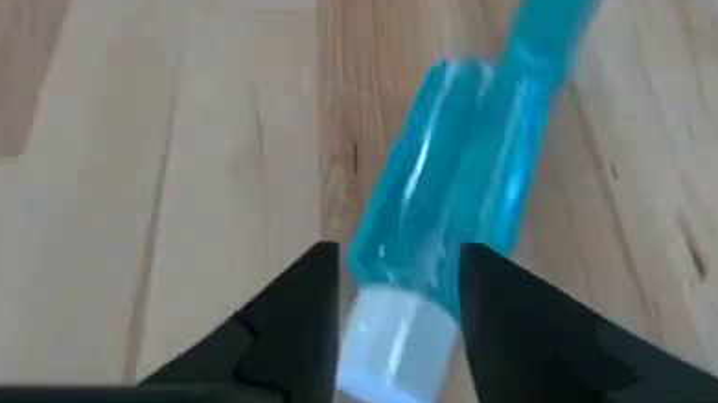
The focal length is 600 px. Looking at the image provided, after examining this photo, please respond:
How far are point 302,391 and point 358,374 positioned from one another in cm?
6.1

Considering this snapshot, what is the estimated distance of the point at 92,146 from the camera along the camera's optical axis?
171 mm

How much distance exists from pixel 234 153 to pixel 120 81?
4.8 cm

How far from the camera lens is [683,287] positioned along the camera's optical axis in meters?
0.147

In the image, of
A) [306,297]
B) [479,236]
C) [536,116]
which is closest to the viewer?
[306,297]

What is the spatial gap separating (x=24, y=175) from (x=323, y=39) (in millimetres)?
98

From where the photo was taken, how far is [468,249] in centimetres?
10.4

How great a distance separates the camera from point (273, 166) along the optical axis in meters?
0.166

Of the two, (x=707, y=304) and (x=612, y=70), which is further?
(x=612, y=70)

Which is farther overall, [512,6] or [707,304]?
[512,6]

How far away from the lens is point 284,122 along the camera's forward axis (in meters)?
0.174

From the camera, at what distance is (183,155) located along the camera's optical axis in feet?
0.554

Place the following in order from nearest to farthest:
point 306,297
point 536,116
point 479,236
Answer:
point 306,297, point 479,236, point 536,116

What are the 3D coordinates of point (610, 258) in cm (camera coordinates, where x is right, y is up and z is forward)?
(6.2, -1.4, 15.1)

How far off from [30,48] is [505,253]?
0.164 m

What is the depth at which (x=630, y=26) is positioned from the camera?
7.47 inches

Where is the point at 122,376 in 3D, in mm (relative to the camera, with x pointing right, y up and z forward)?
(-55, -40, 139)

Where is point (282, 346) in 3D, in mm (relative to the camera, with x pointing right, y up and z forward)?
(-9, -16, 67)

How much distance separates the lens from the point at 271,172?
6.53 inches

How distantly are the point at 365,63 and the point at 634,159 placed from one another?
82 millimetres

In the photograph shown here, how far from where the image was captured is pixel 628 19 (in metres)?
0.192
